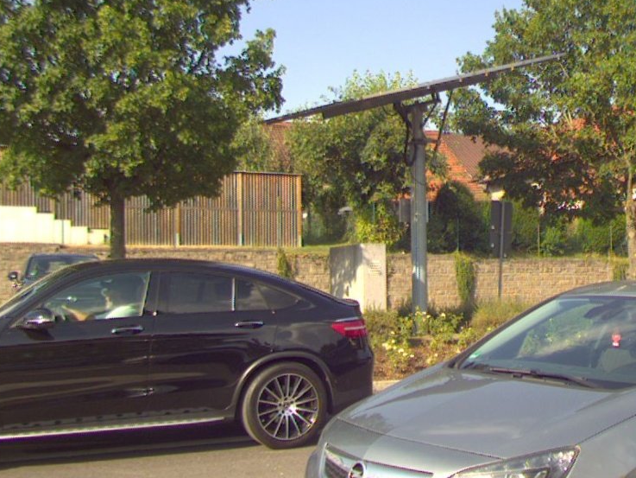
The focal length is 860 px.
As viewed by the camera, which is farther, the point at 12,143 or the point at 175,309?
the point at 12,143

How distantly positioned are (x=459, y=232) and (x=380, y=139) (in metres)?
4.80

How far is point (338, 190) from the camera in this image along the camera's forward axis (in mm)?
33806

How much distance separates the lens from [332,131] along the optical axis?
28.3 metres

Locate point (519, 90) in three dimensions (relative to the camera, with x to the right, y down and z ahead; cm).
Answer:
(418, -296, 1739)

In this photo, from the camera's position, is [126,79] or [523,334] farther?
[126,79]

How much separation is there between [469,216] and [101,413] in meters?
25.4

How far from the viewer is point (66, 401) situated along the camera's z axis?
22.5ft

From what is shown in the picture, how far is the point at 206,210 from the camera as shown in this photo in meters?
29.8

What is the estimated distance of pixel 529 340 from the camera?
16.2ft

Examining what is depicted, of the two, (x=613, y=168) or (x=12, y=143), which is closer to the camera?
(x=12, y=143)

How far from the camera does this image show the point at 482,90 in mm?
18163

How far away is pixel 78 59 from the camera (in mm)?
12745

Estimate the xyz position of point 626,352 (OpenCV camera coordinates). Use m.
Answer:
(1.98, 0.70, 5.26)

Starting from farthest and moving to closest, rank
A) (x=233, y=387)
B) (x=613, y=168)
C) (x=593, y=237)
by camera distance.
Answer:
(x=593, y=237)
(x=613, y=168)
(x=233, y=387)

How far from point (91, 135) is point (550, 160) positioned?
11353 millimetres

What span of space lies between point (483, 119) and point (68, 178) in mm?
8175

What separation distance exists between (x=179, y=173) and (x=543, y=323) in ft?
34.6

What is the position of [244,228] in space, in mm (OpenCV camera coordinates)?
(-2417, -342, 30111)

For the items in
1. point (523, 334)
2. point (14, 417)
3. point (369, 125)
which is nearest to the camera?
point (523, 334)

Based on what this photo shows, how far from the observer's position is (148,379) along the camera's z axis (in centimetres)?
705

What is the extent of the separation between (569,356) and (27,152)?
9.96 metres

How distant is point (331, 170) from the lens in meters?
29.4
